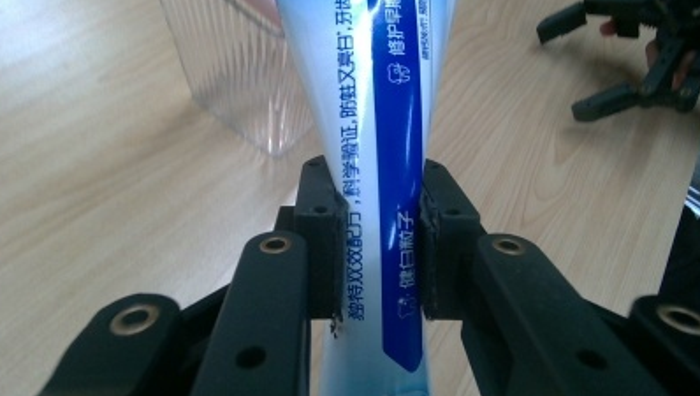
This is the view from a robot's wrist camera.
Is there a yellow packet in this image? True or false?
false
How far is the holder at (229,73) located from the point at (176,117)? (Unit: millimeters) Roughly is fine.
Straight line: 73 mm.
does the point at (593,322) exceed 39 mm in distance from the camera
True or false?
true
